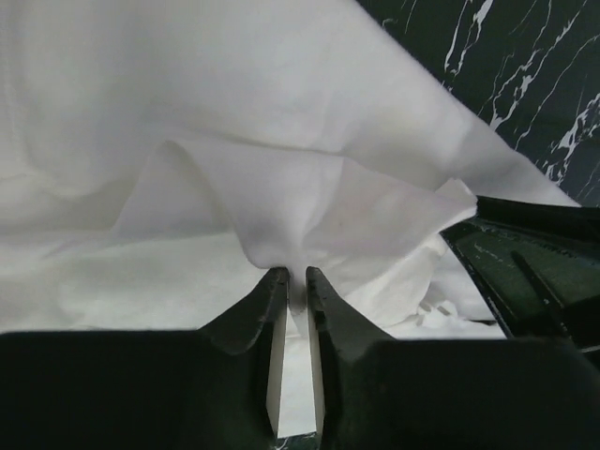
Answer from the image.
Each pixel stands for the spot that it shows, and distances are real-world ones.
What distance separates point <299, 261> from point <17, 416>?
approximately 0.130 m
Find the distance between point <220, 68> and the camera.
approximately 0.119 m
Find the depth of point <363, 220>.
approximately 0.162 m
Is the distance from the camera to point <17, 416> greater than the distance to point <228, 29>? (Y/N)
N
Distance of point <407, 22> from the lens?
approximately 0.155 m
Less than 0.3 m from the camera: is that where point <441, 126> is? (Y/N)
Y
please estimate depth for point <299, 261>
approximately 0.157 m
